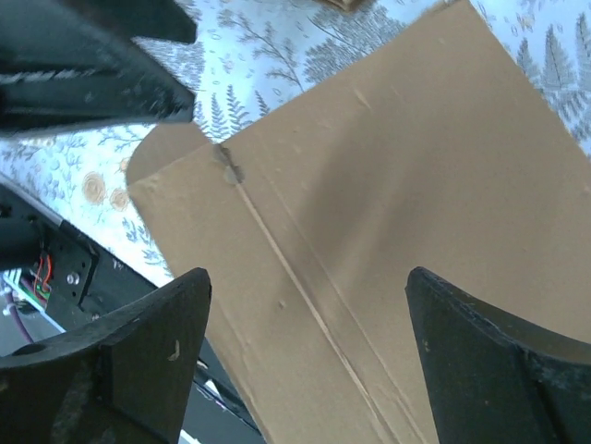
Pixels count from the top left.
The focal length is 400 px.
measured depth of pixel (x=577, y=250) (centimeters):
23
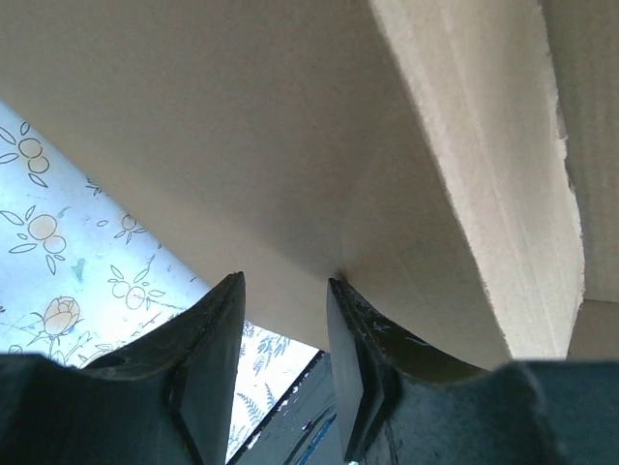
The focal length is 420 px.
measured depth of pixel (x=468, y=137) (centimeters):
9
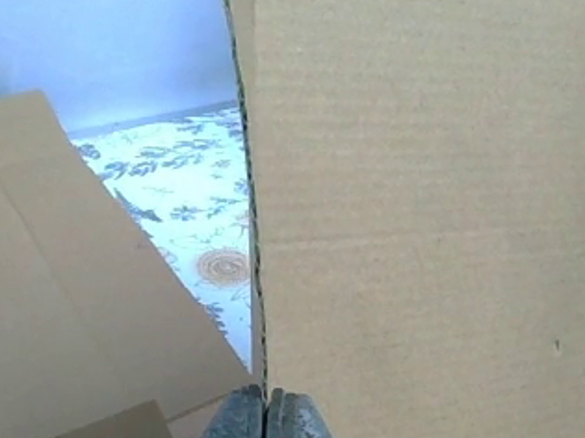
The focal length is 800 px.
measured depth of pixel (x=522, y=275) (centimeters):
22
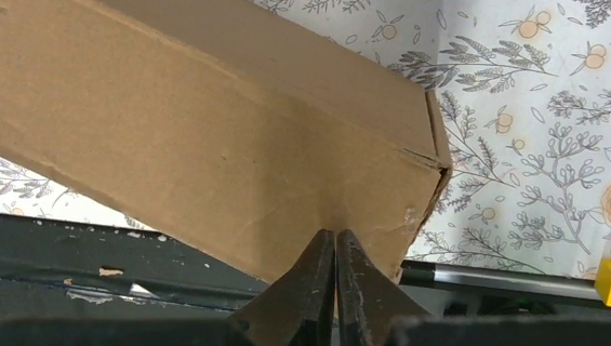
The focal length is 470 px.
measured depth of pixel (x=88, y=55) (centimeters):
15
